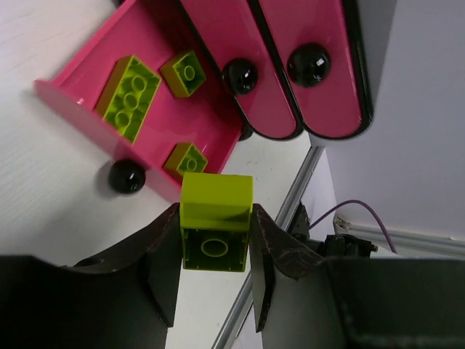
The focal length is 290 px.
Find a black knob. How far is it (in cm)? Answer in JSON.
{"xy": [127, 177], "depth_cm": 22.2}
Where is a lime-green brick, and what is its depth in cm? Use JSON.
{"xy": [216, 197], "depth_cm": 12.8}
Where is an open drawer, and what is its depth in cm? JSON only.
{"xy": [73, 102], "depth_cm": 17.3}
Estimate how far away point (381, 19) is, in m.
0.23
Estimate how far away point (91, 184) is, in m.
0.23
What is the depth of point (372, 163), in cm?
68.1
